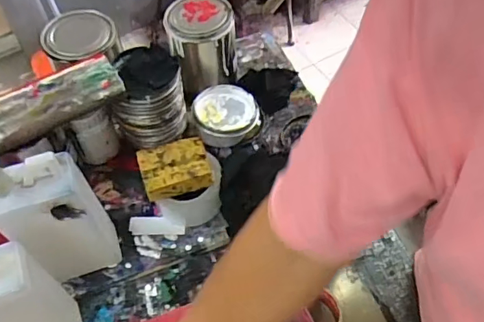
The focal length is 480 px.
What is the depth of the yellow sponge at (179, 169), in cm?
66.4
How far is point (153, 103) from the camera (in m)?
0.664
